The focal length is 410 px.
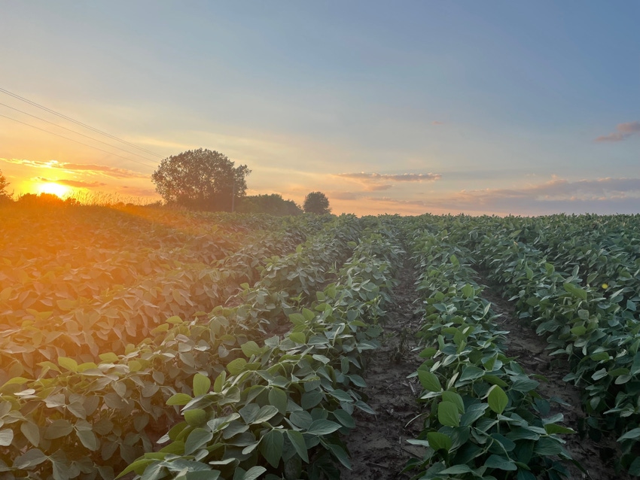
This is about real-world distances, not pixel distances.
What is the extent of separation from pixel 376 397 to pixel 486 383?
57.2 inches

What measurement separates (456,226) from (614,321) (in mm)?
8984

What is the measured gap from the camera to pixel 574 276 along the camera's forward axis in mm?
5117

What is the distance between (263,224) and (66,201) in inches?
323

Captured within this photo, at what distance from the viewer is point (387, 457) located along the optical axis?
9.85 ft

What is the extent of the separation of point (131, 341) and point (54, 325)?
1355 millimetres

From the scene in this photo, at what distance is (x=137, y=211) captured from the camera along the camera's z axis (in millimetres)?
17516

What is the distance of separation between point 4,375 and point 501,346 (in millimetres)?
4354

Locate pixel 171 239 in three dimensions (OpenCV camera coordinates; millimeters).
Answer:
(-4181, -11, 11656)

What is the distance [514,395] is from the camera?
8.95 ft

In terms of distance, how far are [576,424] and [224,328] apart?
3447 mm

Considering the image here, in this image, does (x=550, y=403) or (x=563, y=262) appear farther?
(x=563, y=262)

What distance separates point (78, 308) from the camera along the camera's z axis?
14.9 ft

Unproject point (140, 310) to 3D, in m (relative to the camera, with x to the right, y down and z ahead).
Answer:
(-2.35, 0.92, 5.41)

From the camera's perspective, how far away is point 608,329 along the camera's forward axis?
3.87 m

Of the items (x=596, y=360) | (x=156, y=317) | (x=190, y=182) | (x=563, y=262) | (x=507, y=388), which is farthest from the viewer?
(x=190, y=182)

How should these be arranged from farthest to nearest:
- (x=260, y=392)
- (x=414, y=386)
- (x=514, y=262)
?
(x=514, y=262), (x=414, y=386), (x=260, y=392)

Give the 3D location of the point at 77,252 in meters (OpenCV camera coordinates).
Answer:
(-5.06, 0.26, 8.63)

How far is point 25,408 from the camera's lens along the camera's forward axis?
268cm

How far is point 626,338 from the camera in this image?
338 centimetres

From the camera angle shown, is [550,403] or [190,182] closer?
[550,403]

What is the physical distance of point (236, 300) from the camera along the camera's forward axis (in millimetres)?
7641
